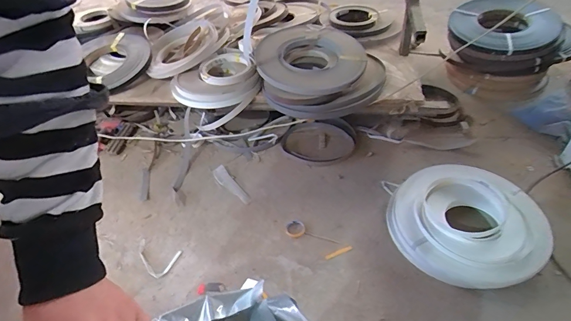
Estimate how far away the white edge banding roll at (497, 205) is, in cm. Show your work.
Opposite edges: (386, 225), (550, 225)
Actual size ~ 46.8 cm
Size in pixels = 550 - 386 = 164 px
Focal length ~ 350 px
Distance from the camera = focal length * actual size / size in pixels = 350 * 46.8 / 164 = 99.9 cm
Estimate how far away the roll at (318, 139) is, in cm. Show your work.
Opposite edges: (280, 145), (356, 137)
Actual size ~ 28.2 cm
Size in pixels = sqrt((356 - 280)**2 + (145 - 137)**2) = 76 px
Distance from the camera = focal length * actual size / size in pixels = 350 * 28.2 / 76 = 129.9 cm
